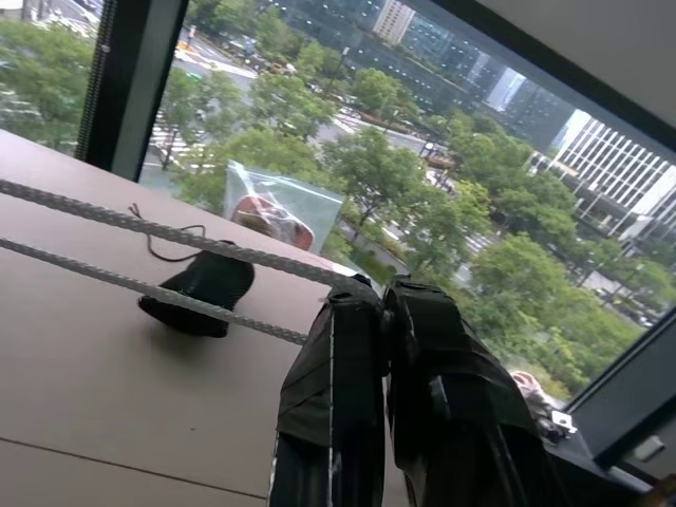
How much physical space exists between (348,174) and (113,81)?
633 millimetres

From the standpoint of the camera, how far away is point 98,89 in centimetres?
103.8

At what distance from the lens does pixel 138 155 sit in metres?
1.139

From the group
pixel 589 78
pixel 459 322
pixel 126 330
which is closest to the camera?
pixel 459 322

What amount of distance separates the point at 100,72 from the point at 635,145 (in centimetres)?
132.0

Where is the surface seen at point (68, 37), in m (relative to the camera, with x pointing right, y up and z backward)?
(-0.626, 0.514, -0.980)

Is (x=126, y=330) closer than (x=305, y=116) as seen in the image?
Yes

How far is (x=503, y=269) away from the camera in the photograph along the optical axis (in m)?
1.184

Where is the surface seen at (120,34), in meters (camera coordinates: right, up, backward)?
(-0.497, 0.518, -0.974)

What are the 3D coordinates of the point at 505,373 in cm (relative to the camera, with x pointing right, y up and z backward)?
(2.9, -2.0, -7.0)

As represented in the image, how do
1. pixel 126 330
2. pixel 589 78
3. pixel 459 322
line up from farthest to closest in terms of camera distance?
pixel 589 78 → pixel 126 330 → pixel 459 322

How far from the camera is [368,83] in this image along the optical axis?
40.49 inches

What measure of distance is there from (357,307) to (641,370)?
118.7 centimetres

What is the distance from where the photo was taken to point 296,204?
3.627 ft

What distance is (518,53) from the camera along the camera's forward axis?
0.945 m

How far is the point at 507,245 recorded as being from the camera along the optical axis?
115.7 cm

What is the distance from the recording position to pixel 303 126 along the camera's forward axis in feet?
3.559

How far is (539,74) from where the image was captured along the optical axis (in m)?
0.965

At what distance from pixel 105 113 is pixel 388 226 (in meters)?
0.802

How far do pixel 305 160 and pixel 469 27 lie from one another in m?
0.498

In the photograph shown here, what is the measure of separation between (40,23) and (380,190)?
0.910m

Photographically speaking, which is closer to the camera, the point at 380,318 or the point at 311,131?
the point at 380,318

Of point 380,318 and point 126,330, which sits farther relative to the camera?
point 126,330
